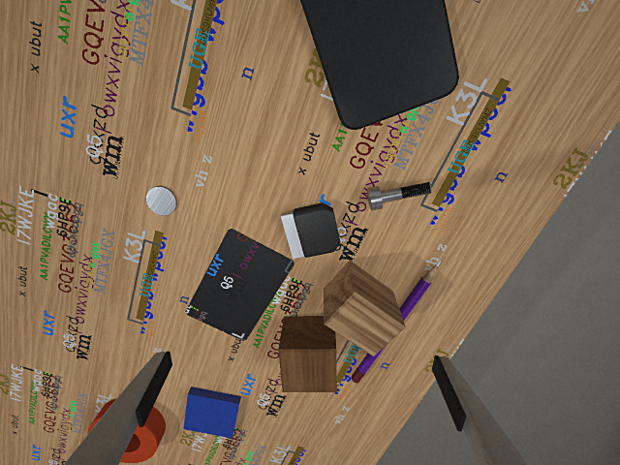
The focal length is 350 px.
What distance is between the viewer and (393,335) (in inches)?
8.72

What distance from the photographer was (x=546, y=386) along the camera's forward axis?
141.9cm

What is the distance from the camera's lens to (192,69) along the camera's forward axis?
0.206 m

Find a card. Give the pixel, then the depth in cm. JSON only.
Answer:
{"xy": [238, 285], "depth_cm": 26.3}

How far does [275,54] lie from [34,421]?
398mm

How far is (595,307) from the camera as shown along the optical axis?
4.153 feet

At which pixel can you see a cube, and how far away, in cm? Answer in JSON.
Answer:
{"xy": [307, 356], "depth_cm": 23.8}

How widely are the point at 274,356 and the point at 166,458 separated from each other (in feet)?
0.581

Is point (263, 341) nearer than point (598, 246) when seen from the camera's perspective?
Yes

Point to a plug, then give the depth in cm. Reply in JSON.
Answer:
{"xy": [311, 231], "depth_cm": 23.2}

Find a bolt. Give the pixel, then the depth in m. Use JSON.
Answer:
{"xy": [395, 194], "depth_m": 0.220}

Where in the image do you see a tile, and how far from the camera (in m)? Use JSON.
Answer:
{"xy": [211, 412], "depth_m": 0.307}

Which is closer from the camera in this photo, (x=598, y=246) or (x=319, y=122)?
(x=319, y=122)

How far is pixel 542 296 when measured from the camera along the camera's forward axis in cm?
125.6

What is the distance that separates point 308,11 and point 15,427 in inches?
17.59

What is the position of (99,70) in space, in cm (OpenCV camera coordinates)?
(-12.7, -9.8, 20.8)

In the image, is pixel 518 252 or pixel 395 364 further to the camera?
pixel 395 364

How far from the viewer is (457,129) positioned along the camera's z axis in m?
0.214

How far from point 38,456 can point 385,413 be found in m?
0.353

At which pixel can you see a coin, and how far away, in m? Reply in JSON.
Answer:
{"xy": [161, 201], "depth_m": 0.237}

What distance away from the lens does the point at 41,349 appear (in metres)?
0.296

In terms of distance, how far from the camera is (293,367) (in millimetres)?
242

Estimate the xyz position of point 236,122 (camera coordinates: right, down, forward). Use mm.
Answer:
(-46, -69, 217)
